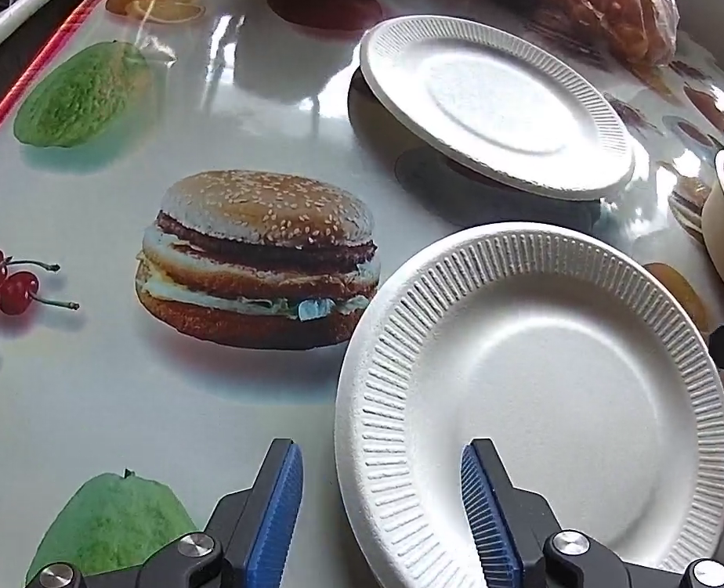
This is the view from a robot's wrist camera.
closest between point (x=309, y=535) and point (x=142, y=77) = Point (x=309, y=535)
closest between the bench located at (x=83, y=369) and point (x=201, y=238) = The bench located at (x=83, y=369)
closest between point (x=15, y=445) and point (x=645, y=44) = Point (x=15, y=445)
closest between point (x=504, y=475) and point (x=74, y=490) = Point (x=504, y=475)
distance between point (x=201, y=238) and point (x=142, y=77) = 12 cm
